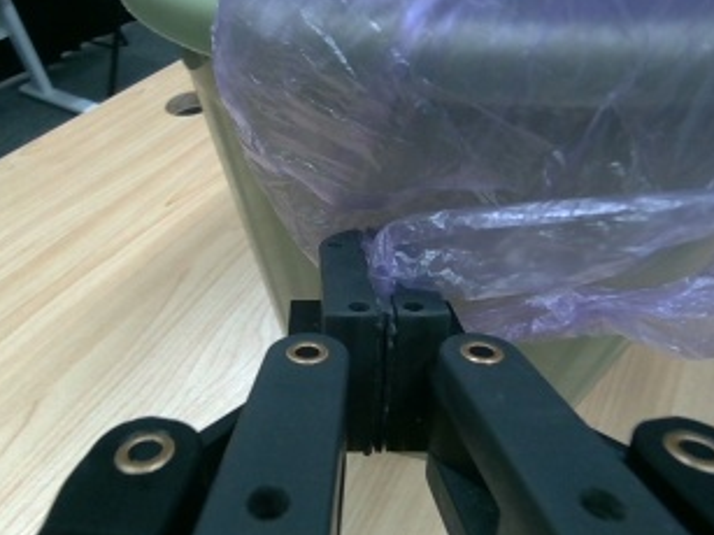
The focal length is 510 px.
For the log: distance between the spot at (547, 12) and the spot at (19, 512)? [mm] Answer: Roughly 273 mm
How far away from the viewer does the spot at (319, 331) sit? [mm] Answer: Roughly 93 mm
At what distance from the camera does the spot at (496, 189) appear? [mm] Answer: Roughly 94 mm
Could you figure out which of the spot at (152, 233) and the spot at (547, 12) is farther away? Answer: The spot at (152, 233)
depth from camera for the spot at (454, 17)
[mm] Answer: Roughly 76 mm
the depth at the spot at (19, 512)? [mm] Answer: Roughly 217 mm
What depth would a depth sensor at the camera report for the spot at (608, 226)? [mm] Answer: Roughly 92 mm
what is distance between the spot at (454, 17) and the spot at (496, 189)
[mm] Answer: Roughly 31 mm
